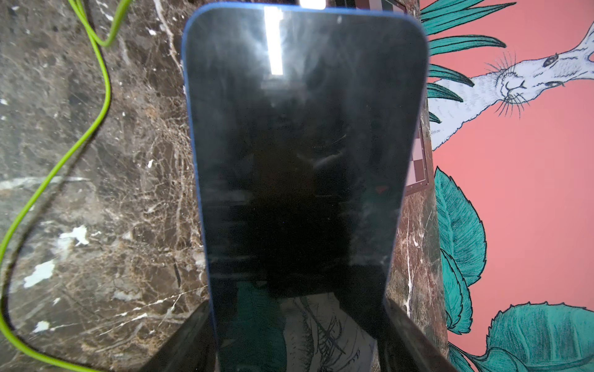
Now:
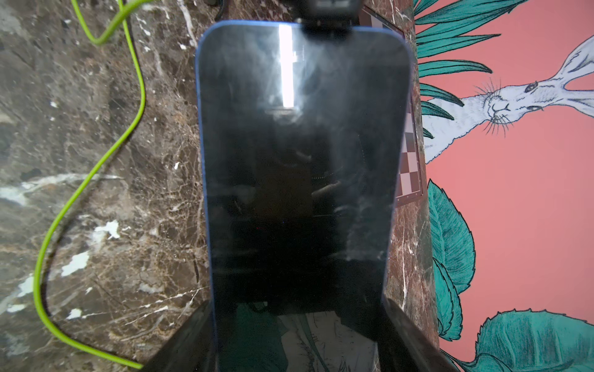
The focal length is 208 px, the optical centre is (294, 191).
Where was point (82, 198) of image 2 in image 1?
[43, 204]
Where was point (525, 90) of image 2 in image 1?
[544, 64]
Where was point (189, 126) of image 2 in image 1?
[163, 120]
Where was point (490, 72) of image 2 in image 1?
[504, 46]
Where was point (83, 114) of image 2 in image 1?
[39, 111]
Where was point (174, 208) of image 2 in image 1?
[150, 210]
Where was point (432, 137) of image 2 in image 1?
[439, 121]
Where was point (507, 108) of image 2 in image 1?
[522, 85]
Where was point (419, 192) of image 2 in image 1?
[424, 181]
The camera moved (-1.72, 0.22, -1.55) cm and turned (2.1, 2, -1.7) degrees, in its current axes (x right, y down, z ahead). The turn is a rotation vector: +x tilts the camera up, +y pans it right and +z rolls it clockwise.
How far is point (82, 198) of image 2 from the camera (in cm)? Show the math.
Same point in image 1: (43, 204)
Lens distortion: small
With the camera's turn undone = (43, 204) rotated by (-2.1, -2, 1.7) degrees = (23, 205)
Disparity in x = 23 - 82 = -59 px
Pixels from centre = 23 - 294 = -271 px
Depth = (focal length * move right - pixels from centre * move ahead) / disparity = (208 * (-1.72) - (-271) * (-1.55)) / (-59) = (-357.76 - 420.05) / (-59) = -777.81 / (-59) = 13.2 cm
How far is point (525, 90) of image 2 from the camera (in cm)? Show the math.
Same point in image 1: (544, 64)
Lens distortion: small, but non-square pixels can throw off triangulation
Depth by eye ~ 37.3 cm
